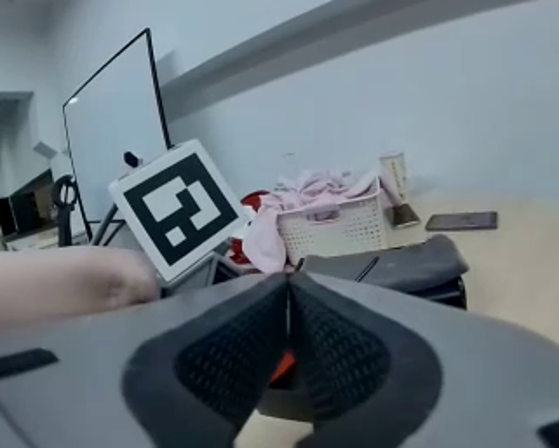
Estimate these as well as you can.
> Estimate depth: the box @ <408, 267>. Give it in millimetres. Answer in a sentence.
It's roughly 349 millimeters from the lens.
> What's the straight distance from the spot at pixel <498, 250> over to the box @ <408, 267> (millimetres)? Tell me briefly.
Around 233 millimeters, point to point.
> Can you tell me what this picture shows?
A gripper with dark textured fingers points toward a table holding a light-colored basket with pink cloth, a dark flat object and other items, with a black-and-white marker panel and a whiteboard to the left.
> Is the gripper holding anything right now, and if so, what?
The gripper doesn't appear to be holding anything, as its finger tips are together with nothing visible between them.
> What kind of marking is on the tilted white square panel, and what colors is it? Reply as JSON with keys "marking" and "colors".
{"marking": "square fiducial-style marker pattern", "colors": ["black", "white"]}
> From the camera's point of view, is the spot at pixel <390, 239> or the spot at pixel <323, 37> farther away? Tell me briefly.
the spot at pixel <323, 37>
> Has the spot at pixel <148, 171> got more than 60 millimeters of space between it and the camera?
yep
